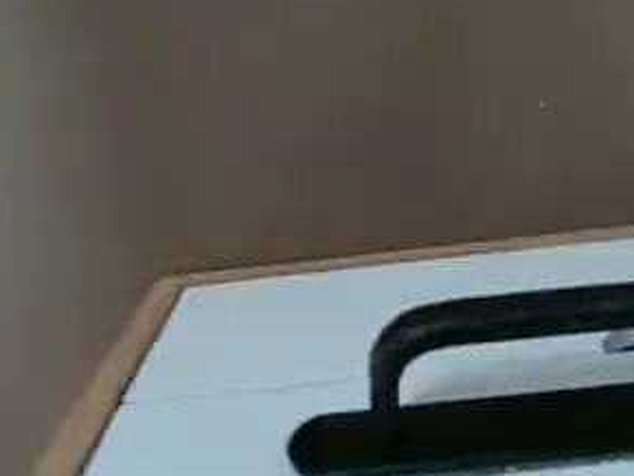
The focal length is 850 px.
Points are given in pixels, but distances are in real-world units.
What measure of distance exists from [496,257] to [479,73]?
0.228ft

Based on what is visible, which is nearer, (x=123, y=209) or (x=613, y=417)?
(x=613, y=417)

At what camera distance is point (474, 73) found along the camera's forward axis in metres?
0.33

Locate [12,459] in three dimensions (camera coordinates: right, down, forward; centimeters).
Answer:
(-13.9, 10.1, 38.5)

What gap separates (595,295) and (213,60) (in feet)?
0.64

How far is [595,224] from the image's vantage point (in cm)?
34.1

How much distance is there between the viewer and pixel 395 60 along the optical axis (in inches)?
12.92

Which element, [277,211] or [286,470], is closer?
[286,470]

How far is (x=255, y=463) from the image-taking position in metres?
0.20

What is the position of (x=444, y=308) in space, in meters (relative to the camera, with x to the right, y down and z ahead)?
(0.028, 0.016, 0.189)

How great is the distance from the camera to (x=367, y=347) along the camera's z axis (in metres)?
0.26

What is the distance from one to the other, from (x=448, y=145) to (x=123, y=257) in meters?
0.14

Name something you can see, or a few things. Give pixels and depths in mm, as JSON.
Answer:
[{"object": "drawer", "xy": [540, 387], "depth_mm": 207}]

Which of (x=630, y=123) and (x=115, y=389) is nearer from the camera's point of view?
(x=115, y=389)

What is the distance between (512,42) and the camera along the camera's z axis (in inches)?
12.75

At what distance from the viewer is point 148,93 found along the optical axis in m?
0.34

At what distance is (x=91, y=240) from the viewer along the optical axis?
1.162 ft

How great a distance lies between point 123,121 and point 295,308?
10.3cm
